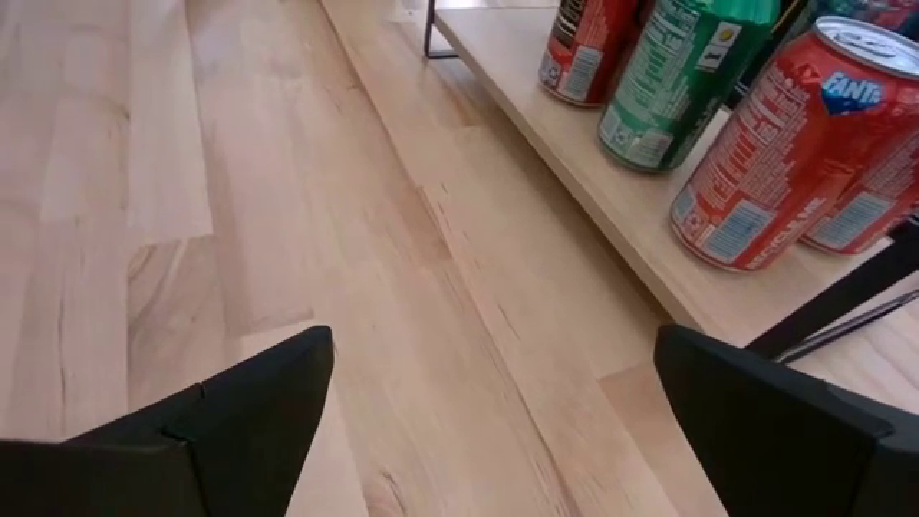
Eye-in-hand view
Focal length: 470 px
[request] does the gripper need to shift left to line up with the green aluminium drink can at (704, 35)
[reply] no
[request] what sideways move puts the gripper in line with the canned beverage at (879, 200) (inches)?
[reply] right by 9.0 inches
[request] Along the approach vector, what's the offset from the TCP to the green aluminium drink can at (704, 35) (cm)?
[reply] 17.7 centimetres
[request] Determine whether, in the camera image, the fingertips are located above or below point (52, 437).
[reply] above
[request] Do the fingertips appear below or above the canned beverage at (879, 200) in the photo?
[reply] below
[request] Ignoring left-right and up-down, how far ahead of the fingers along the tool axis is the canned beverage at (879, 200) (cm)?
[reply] 16.1 centimetres
